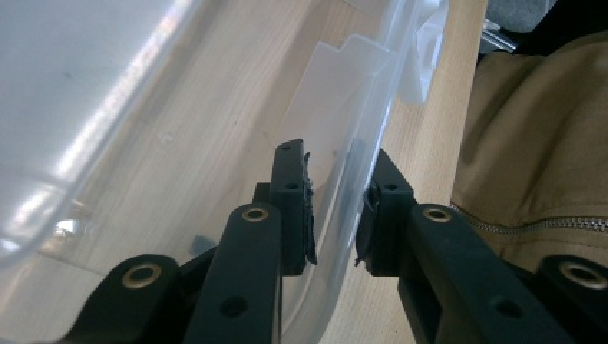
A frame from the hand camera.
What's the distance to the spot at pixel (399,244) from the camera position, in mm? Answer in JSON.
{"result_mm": 74}
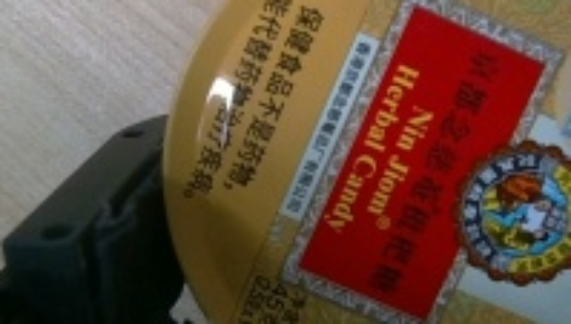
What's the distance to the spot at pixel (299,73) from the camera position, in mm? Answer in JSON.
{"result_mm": 67}
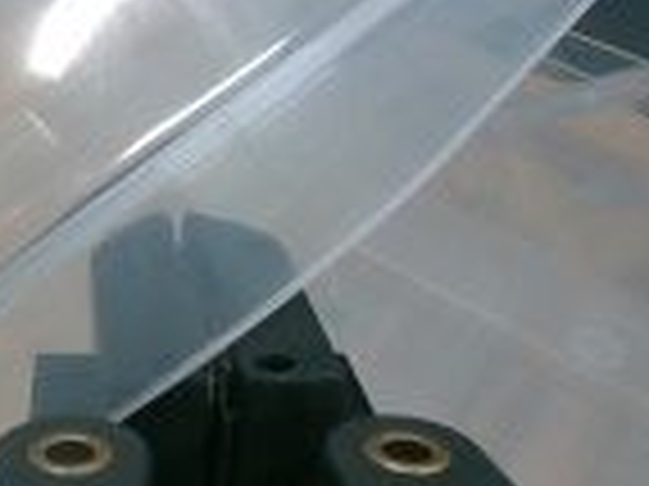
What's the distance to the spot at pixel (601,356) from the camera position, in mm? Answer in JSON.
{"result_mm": 437}
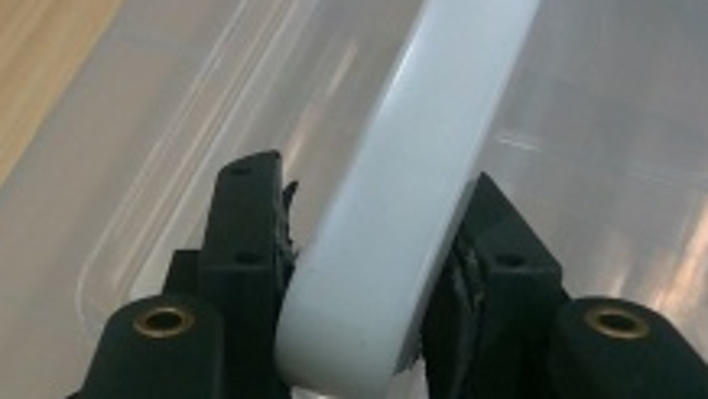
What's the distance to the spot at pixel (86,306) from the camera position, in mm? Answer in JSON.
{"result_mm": 315}
